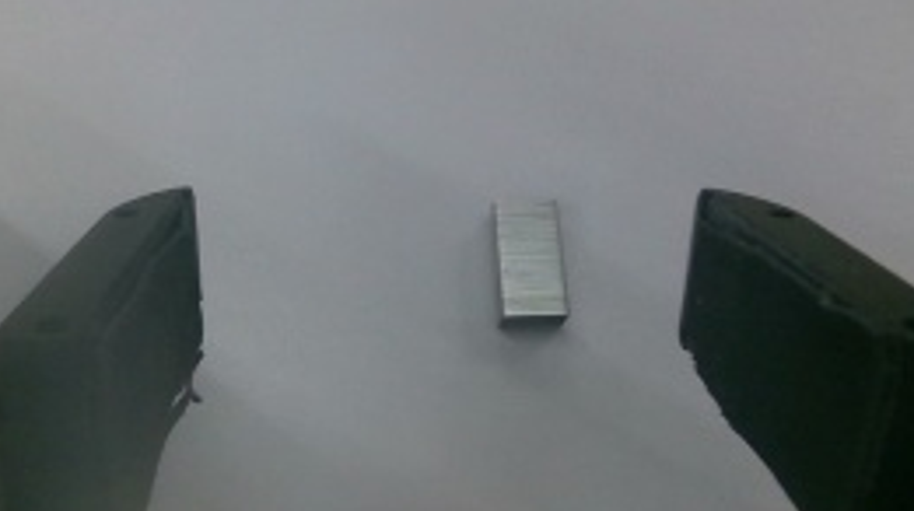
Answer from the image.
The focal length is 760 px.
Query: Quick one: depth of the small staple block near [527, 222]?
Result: 152 millimeters.
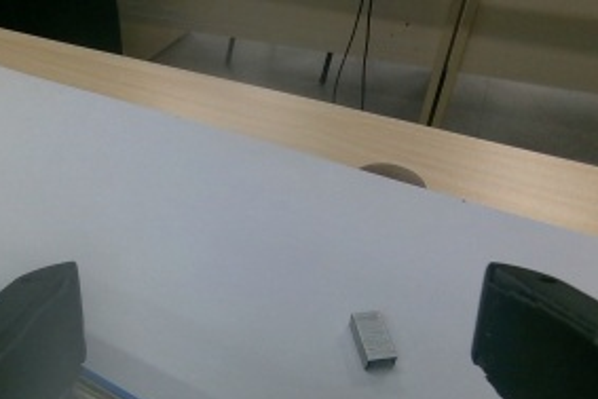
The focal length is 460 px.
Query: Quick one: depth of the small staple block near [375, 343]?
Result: 192 millimeters.
